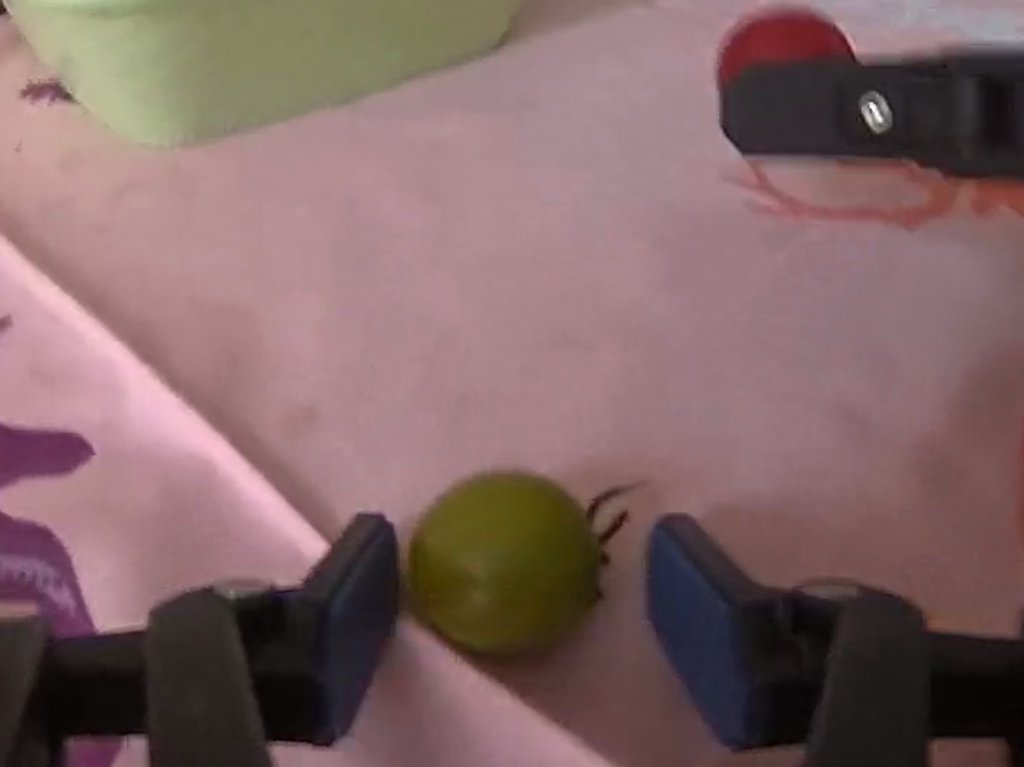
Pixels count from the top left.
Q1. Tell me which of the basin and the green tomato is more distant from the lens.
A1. The basin

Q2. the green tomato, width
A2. 2.8 cm

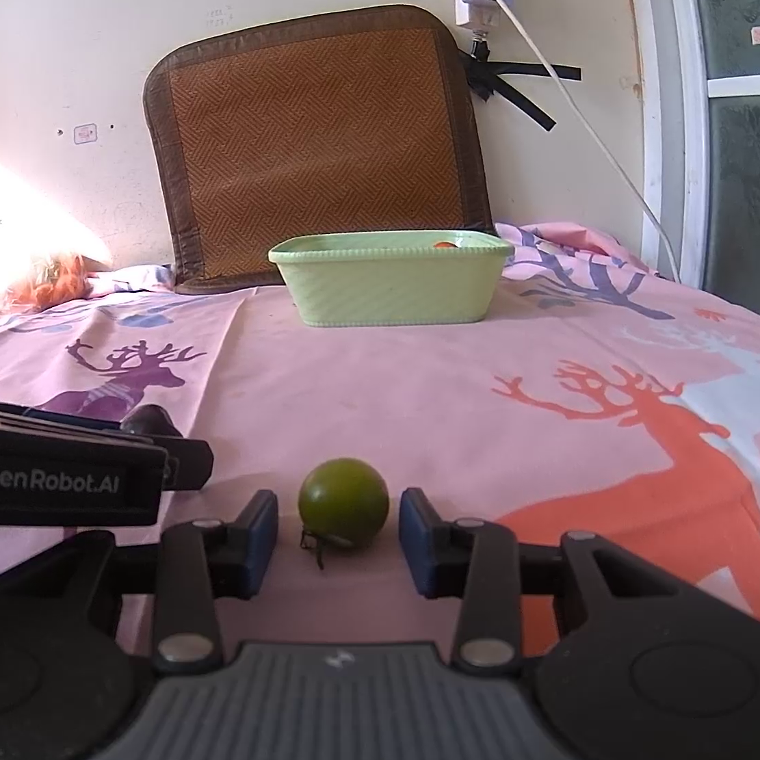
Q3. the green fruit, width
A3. 2.6 cm

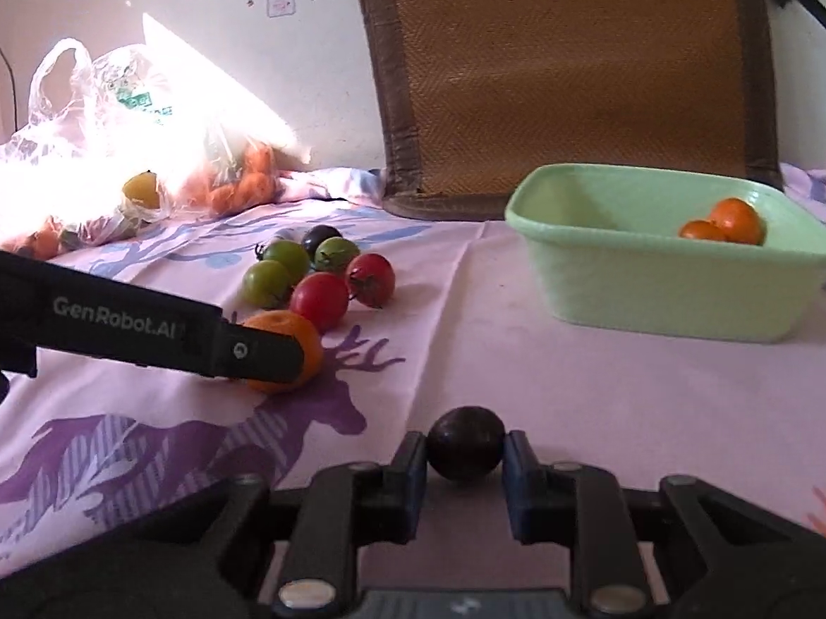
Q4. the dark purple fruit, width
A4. 2.3 cm

